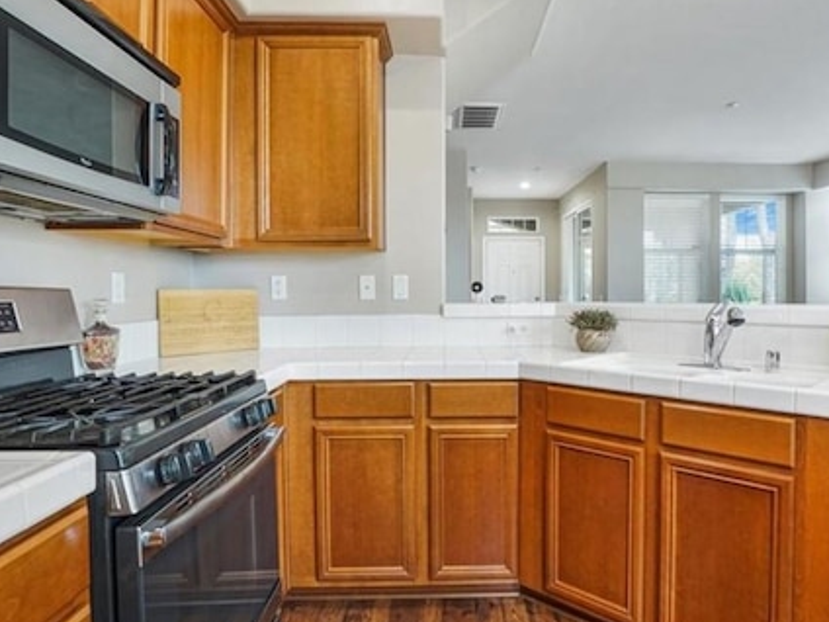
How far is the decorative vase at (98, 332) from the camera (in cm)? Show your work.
Edges: (102, 299), (99, 373)
Physical span ≈ 20.8 cm
Apparent span = sqrt((102 - 99)^2 + (373 - 299)^2) = 74 px
Focal length ≈ 660 px
Depth = focal length * physical span / apparent span = 660 * 20.8 / 74 = 185.5 cm
